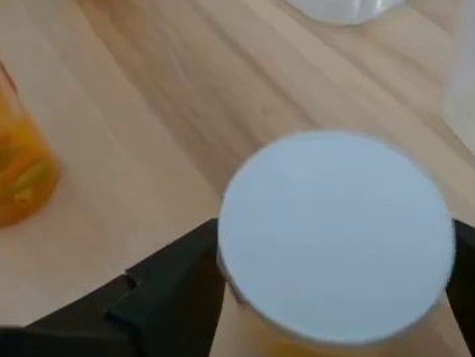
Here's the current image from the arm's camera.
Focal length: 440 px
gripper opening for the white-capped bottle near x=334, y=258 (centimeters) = 4.5
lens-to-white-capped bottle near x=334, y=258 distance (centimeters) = 8.0
